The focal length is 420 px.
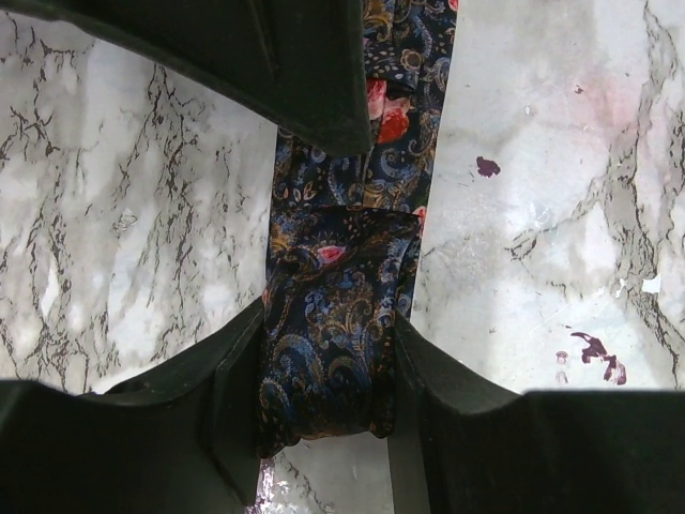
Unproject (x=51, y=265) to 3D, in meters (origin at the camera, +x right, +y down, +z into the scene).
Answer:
(-0.112, 0.001, 0.158)

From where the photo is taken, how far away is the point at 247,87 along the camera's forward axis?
0.106 meters

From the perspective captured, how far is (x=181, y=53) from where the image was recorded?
95 millimetres

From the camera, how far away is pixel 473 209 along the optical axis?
0.161 metres

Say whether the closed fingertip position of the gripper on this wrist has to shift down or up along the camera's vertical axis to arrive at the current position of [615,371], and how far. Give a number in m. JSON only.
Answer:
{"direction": "down", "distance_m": 0.022}

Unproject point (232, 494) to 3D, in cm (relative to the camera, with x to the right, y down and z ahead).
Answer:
(-2.2, 4.5, 8.1)

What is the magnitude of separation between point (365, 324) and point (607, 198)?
0.384 feet

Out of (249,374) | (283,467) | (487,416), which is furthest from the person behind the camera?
(283,467)

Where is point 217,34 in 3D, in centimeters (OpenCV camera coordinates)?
(-2.9, -5.3, 9.6)

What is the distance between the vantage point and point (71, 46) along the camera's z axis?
0.168 metres

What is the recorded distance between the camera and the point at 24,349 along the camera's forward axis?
0.155 metres

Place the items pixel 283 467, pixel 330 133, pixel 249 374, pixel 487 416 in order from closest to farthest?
pixel 487 416 → pixel 249 374 → pixel 330 133 → pixel 283 467

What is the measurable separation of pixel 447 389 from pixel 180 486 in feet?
0.150

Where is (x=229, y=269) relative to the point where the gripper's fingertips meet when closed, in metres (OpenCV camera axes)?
(-0.037, -0.016, 0.009)

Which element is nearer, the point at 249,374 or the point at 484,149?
the point at 249,374

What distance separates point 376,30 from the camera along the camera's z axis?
0.155 meters

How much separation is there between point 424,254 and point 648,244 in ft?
0.283

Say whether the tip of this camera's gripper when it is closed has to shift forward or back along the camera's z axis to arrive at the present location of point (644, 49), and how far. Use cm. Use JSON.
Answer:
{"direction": "forward", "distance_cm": 1.9}

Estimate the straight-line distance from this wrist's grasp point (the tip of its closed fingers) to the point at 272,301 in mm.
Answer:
33

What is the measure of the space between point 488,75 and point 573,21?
43mm

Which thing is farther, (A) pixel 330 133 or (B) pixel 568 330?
(B) pixel 568 330

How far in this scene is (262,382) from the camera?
10.5 centimetres

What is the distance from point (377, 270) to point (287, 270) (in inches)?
1.13

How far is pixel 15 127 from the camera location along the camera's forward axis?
0.164 metres

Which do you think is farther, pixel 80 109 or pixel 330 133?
pixel 80 109

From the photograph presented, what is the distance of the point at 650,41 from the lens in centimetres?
16.8

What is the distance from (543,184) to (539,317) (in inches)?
2.01
